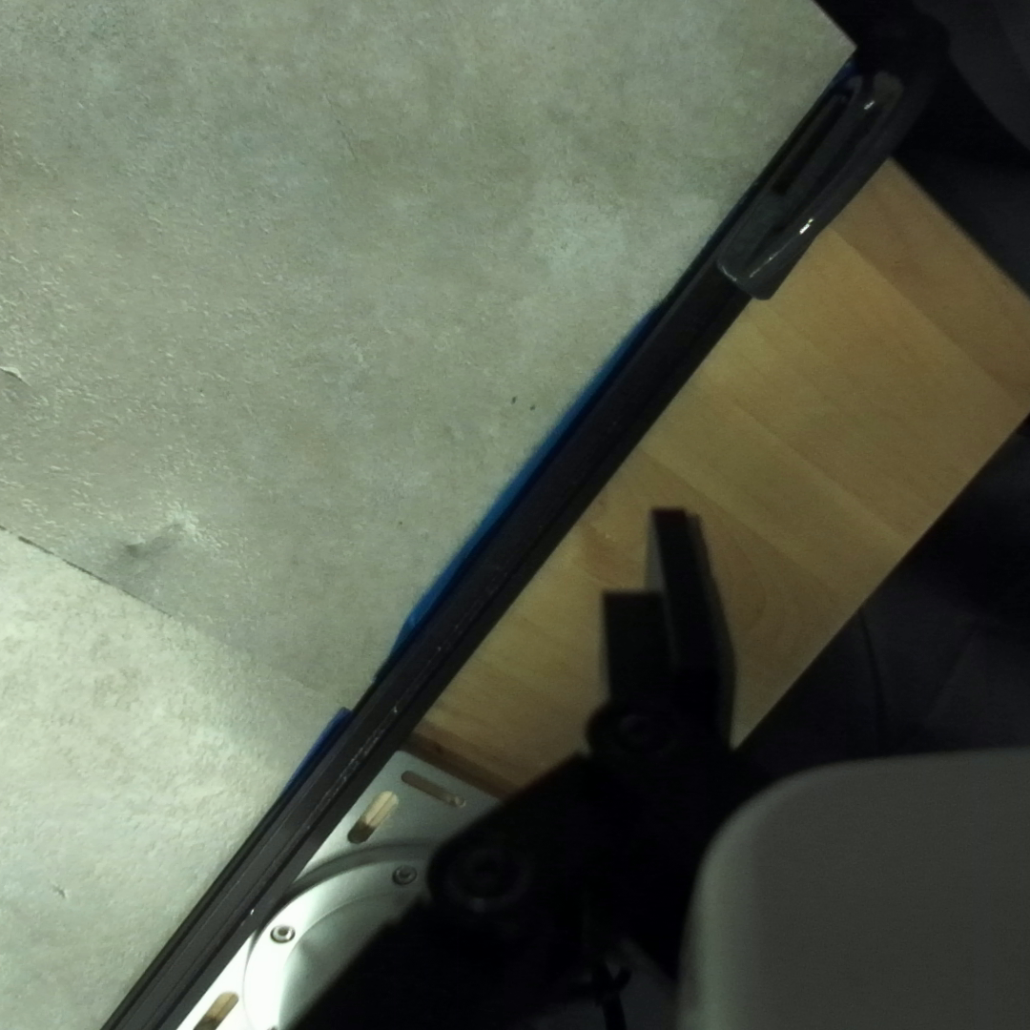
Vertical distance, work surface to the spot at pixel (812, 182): 30 mm.
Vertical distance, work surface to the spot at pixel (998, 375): 0 mm.
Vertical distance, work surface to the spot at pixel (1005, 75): 43 mm.
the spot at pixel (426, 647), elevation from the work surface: 15 mm.
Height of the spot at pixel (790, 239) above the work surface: 34 mm.
